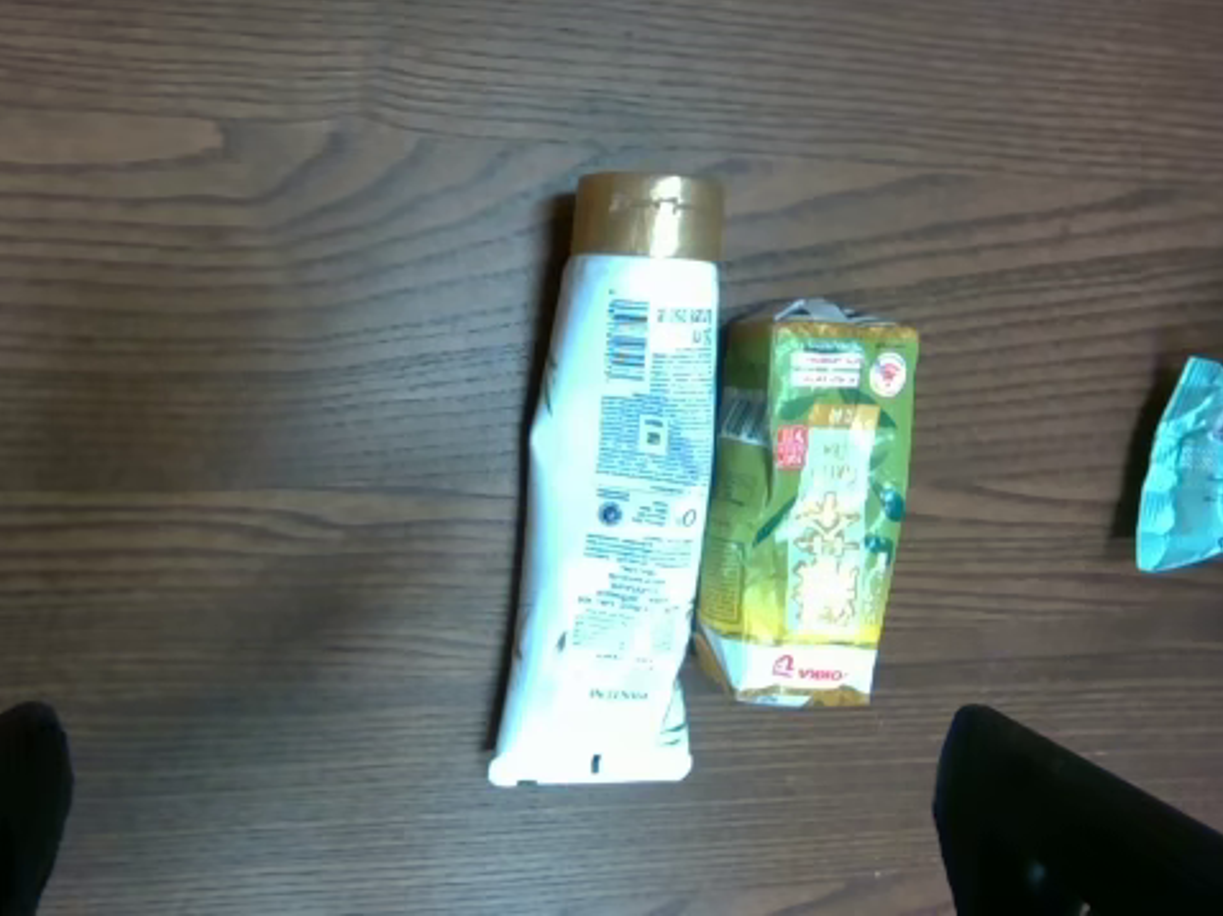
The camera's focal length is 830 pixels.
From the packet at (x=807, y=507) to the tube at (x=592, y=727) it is 104mm.
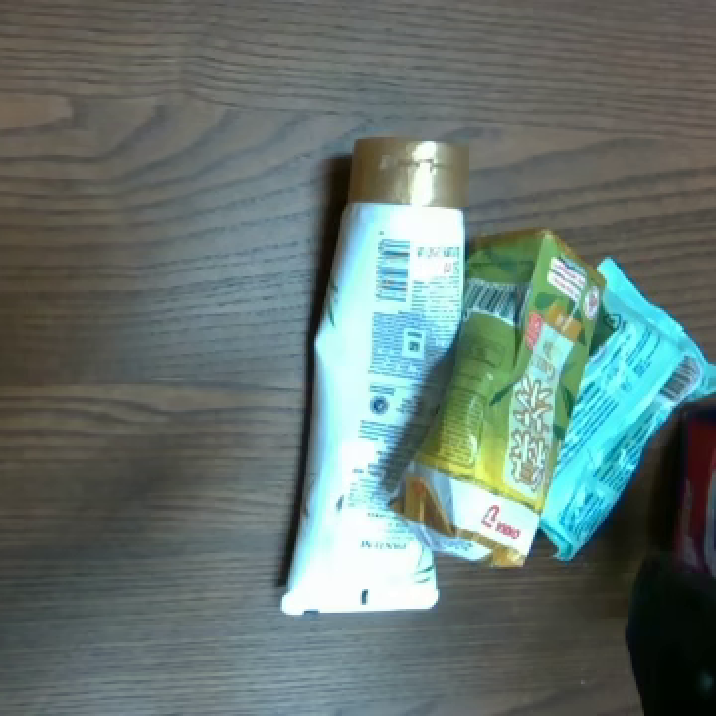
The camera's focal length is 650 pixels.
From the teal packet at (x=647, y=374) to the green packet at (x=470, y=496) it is 119mm.
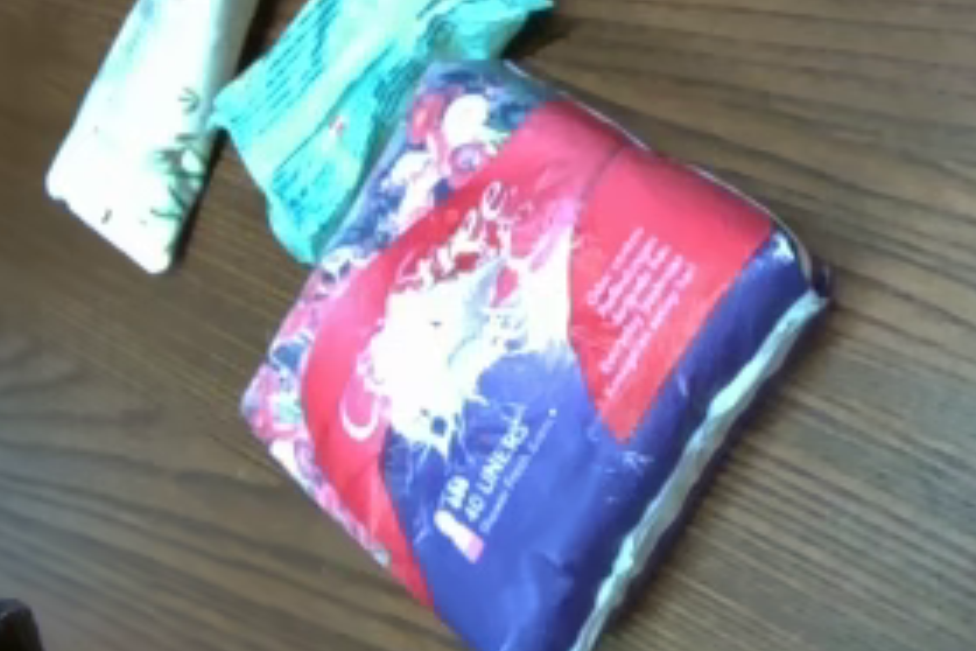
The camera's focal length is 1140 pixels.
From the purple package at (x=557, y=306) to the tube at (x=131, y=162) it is 223mm.
